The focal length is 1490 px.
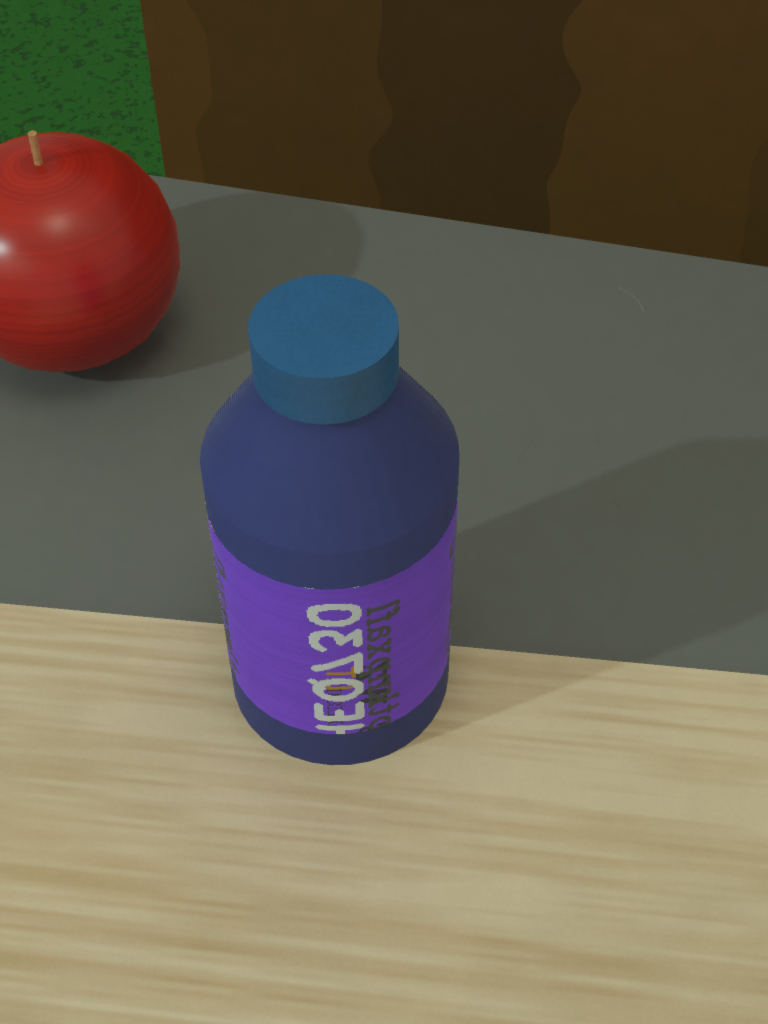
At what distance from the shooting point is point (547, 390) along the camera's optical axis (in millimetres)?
461

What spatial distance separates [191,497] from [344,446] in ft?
0.465

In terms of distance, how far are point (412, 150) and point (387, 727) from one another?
17.96 inches

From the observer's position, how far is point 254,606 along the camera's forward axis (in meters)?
0.332

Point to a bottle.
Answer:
(333, 527)

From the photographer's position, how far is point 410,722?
1.216 ft

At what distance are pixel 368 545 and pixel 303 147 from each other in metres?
0.503

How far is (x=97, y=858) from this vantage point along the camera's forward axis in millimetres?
358

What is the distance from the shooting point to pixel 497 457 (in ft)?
1.454

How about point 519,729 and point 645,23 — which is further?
point 645,23

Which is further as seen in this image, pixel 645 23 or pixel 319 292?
pixel 645 23

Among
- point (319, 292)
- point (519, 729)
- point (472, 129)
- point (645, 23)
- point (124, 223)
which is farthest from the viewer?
point (472, 129)

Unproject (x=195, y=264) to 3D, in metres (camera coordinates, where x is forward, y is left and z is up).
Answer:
(0.499, 0.063, 0.083)

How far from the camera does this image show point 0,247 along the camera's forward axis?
41.8cm

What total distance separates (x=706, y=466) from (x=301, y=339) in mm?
185

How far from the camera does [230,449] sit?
0.313 m

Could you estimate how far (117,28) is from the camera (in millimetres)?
1875

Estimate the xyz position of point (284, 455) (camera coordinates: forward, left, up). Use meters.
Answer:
(0.303, 0.020, 0.011)
